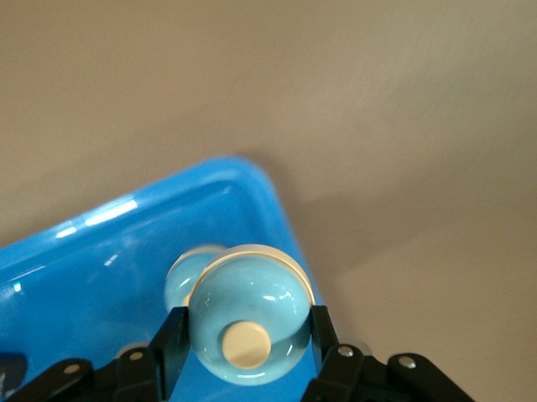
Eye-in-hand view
Determine the physical width of the pale blue bell at pixel (245, 327).
2.0 inches.
Could you estimate how far the pale blue bell at pixel (245, 327) is from the camera?
5.0 inches.
